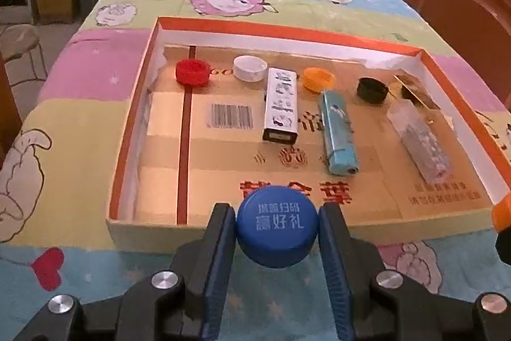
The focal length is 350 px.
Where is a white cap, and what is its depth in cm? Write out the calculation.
Pixel: (251, 68)
Opposite edges: (232, 69), (267, 69)
Span in pixels = 267 - 232 = 35 px
Physical span ≈ 3.2 cm
Depth = focal length · physical span / span in pixels = 350 · 3.2 / 35 = 32.0 cm
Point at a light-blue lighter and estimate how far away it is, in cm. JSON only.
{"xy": [339, 132], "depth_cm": 26.2}
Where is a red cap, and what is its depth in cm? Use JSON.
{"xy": [192, 71], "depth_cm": 28.5}
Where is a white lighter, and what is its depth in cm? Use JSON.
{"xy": [283, 106], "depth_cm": 27.0}
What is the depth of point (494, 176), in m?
0.268
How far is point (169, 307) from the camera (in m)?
0.072
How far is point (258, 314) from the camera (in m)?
0.165
